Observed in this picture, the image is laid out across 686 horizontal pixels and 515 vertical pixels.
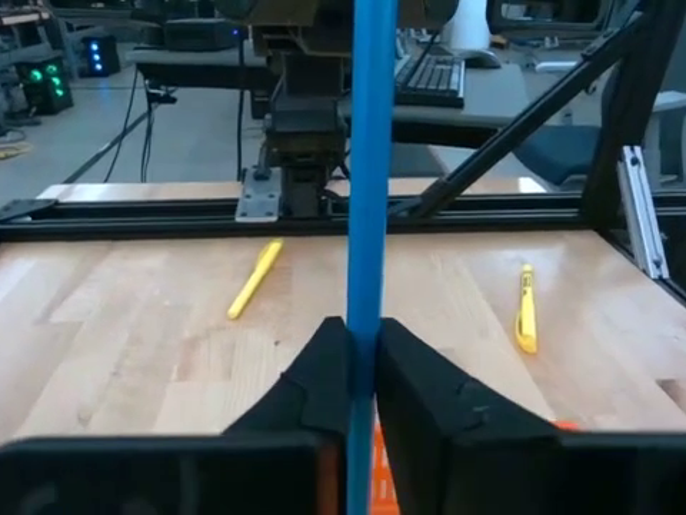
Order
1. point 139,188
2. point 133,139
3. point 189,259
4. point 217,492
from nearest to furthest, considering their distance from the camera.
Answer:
1. point 217,492
2. point 189,259
3. point 139,188
4. point 133,139

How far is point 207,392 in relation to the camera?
0.343m

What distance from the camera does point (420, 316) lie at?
430 mm

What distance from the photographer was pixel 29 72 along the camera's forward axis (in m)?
3.992

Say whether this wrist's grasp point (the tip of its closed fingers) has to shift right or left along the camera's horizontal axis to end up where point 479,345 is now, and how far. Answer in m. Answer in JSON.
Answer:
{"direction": "right", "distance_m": 0.111}

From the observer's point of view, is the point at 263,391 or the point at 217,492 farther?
the point at 263,391

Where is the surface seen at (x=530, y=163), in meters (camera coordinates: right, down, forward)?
(0.705, -0.352, 1.772)

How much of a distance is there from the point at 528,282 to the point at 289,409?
45.9cm

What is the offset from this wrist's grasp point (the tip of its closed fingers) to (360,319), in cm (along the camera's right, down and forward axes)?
(-0.1, -0.7, -1.5)

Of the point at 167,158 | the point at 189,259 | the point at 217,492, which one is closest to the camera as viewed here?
the point at 217,492

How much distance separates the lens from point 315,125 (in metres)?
0.495

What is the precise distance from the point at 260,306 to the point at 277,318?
25 millimetres

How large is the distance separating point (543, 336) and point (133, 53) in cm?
90.9

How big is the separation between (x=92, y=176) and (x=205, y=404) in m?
2.962

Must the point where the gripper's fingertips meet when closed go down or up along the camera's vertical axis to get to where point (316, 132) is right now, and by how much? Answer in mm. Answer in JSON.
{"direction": "up", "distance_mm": 154}

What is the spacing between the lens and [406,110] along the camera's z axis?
820 mm

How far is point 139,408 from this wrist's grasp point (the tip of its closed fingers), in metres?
0.282

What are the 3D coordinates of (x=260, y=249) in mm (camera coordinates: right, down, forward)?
(-95, -9, 530)

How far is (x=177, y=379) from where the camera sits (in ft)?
1.158

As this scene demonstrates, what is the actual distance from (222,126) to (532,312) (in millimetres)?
3335

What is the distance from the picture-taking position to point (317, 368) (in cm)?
7.7

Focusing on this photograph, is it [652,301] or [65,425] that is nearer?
[65,425]

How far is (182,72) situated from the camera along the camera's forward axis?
35.42 inches

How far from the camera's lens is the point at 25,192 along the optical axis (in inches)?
103.09

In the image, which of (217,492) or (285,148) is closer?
(217,492)

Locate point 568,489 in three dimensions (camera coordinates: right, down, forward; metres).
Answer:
(0.018, 0.018, 0.037)

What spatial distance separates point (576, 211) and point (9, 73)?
501.5 cm
